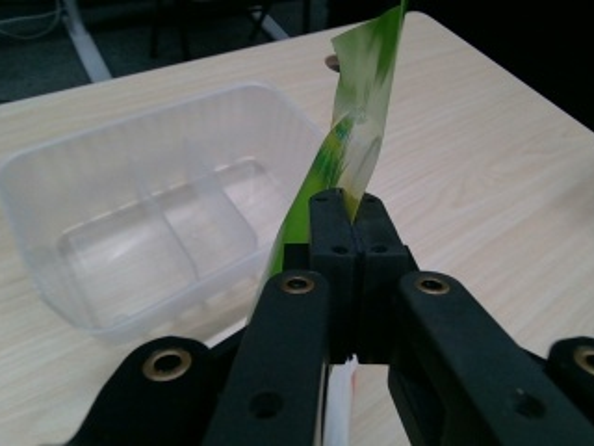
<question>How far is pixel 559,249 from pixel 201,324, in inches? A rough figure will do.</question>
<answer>Roughly 15 inches in a straight line.</answer>
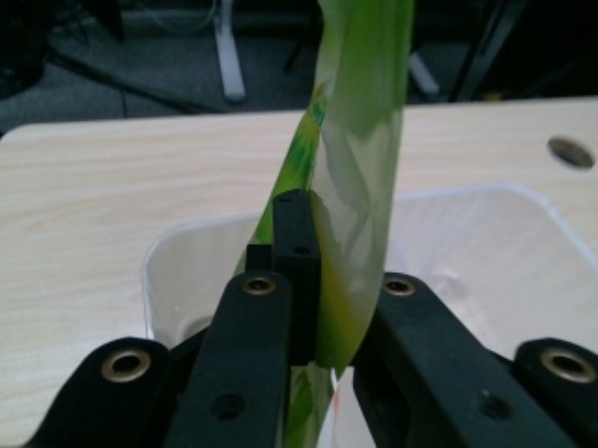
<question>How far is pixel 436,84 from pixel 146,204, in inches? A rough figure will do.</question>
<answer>Roughly 57 inches in a straight line.</answer>
